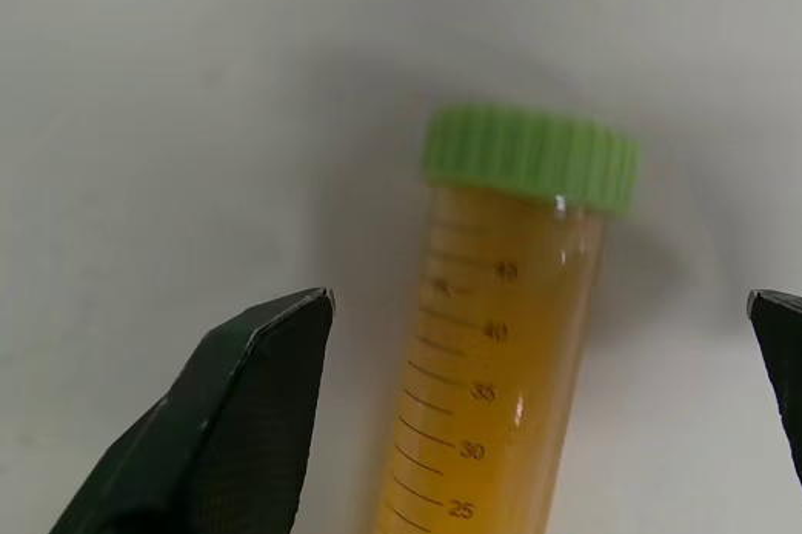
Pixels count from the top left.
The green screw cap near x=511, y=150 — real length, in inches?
1.4 in
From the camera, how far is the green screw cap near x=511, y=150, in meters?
0.095 m
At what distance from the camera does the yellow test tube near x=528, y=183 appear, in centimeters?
9.5 cm
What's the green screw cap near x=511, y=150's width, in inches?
0.5 in
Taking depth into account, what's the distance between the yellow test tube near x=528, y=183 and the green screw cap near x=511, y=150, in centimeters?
0.6 cm
